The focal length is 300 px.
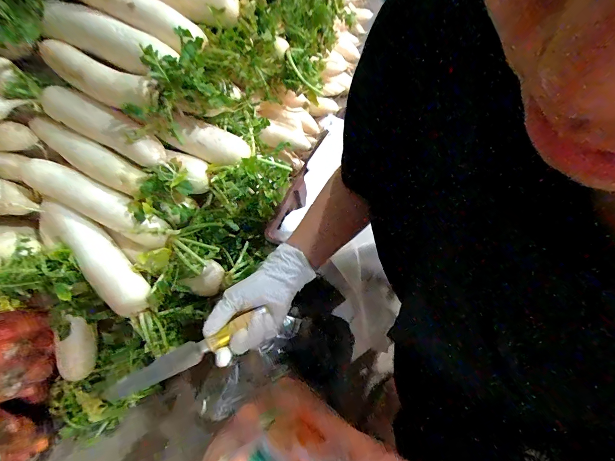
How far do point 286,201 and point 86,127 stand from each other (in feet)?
1.243

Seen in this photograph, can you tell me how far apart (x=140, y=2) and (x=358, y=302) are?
606 mm

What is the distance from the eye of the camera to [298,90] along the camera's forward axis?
0.731 m

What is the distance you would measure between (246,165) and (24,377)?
555 millimetres

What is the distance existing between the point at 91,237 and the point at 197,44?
0.366 metres

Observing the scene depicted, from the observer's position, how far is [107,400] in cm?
60.1

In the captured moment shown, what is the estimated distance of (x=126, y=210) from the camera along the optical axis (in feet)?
1.688

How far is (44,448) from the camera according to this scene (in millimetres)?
582

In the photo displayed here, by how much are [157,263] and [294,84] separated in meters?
0.496

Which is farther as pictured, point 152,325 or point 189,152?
point 189,152

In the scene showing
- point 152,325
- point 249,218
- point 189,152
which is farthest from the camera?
point 249,218

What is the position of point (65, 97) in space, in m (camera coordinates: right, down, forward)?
(-0.407, -0.224, 0.504)

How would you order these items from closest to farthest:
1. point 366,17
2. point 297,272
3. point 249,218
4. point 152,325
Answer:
point 297,272, point 152,325, point 249,218, point 366,17

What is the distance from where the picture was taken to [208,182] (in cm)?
56.6

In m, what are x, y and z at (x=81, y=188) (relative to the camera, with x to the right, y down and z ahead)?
(-0.378, -0.069, 0.501)

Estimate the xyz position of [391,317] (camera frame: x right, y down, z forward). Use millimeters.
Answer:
(142, 147, 506)

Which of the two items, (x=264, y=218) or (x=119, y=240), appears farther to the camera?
(x=264, y=218)

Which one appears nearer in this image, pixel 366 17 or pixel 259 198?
pixel 259 198

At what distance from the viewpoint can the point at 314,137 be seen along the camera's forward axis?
99.2 cm

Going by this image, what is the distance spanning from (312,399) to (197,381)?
0.293m

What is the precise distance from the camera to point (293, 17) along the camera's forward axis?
2.433 feet

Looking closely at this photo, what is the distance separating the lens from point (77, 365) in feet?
1.850

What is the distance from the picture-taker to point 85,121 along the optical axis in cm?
50.3
